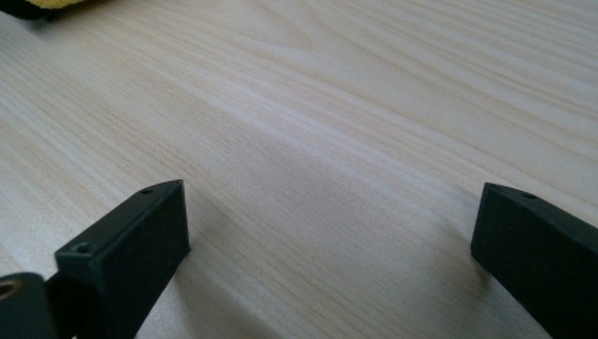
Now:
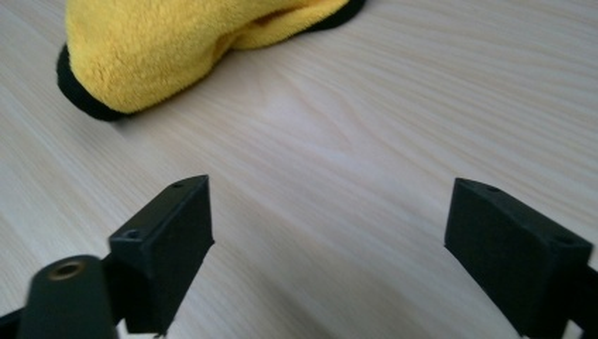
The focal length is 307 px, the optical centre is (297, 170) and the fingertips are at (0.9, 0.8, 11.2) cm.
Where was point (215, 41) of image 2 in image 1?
out of view
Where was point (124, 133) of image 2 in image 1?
[42, 36]
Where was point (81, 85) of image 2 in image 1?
out of view
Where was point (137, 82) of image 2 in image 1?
out of view
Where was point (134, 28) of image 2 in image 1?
out of view
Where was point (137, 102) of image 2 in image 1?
[59, 0]
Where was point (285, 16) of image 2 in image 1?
out of view
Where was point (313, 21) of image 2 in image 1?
out of view
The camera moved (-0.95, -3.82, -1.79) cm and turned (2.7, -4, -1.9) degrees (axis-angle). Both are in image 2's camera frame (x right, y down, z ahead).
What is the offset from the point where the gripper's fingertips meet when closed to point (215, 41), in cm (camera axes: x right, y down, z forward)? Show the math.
In image 1: out of view, so can't triangulate
Depth by eye ≈ 17.0 cm
Right of the camera = (x - centre x) · depth / focal length = (215 - 297) · 17.0 / 307 = -4.5 cm
Down from the camera = (y - centre y) · depth / focal length = (41 - 170) · 17.0 / 307 = -7.1 cm
From the fingertips = (right, down, depth) - fingertips = (-4.5, -7.1, 17.0) - (0.9, 0.8, 11.2) = (-5.4, -7.9, 5.8) cm
Would the fingertips close on that exact spot? no
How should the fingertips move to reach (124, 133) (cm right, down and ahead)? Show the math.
In image 1: (42, 36)
Lens distortion: small
With the camera's turn undone = (42, 36) rotated by (-2.7, 4, 1.9) degrees = (85, 52)
Shift in y = 52 - 133 = -81 px
Pixels from centre = 52 - 170 = -118 px
Depth = (focal length · move down - pixels from centre · move ahead) / shift = (307 · (-3.82) - (-118) · (-1.79)) / (-81) = (-1172.74 - 211.22) / (-81) = -1383.96 / (-81) = 17.1 cm
Right of the camera = (x - centre x) · depth / focal length = (124 - 297) · 17.1 / 307 = -9.6 cm
Down from the camera = (y - centre y) · depth / focal length = (133 - 170) · 17.1 / 307 = -2.1 cm
From the fingertips = (right, down, depth) - fingertips = (-9.6, -2.1, 17.1) - (0.9, 0.8, 11.2) = (-10.5, -2.9, 5.9) cm
Would the fingertips close on that exact spot? no
